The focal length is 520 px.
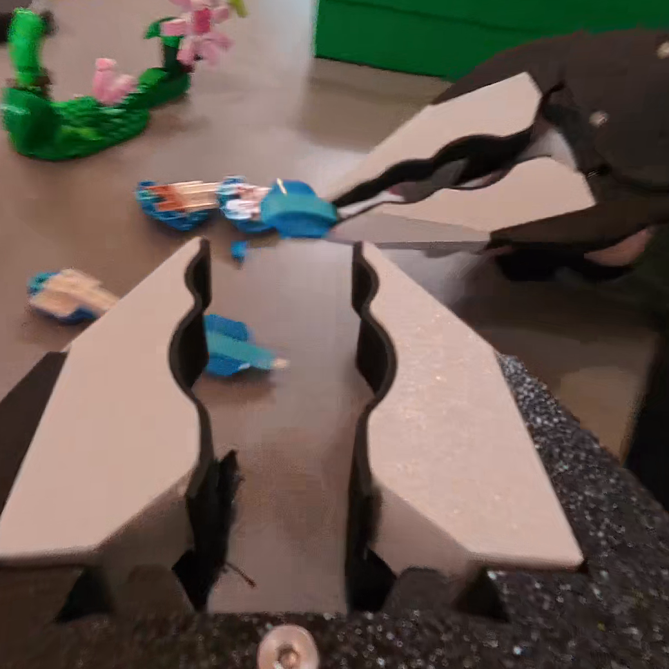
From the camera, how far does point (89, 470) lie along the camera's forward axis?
7.0cm

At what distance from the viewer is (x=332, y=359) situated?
0.795 feet

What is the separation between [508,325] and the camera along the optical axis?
0.915 ft

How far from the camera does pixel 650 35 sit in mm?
215

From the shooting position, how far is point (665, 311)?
0.30 m

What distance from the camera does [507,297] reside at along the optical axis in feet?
0.96

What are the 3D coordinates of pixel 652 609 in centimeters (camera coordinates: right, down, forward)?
(3.4, 3.0, 6.4)

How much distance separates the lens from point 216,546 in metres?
0.18

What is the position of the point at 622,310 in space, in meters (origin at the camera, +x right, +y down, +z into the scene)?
(0.156, -0.015, 0.307)

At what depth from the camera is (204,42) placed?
13.83 inches

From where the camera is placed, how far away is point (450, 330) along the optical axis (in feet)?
0.34
